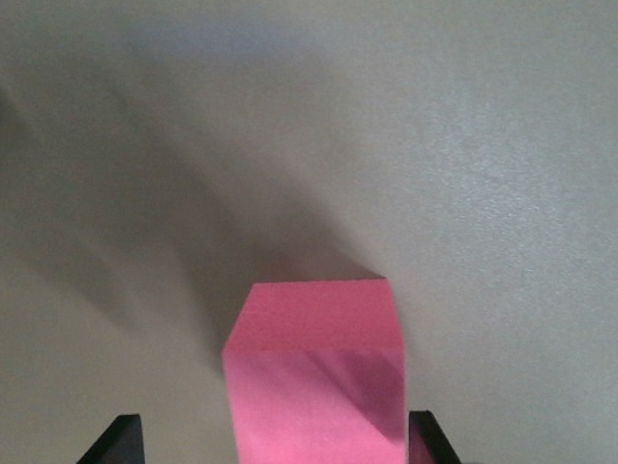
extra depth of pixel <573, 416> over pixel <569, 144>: 3.1cm.
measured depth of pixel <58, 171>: 19.2cm.
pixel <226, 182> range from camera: 19.0cm.
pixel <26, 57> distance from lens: 18.1cm.
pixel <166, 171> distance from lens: 19.0cm.
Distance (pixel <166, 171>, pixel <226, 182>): 2.5cm.
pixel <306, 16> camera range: 17.3cm.
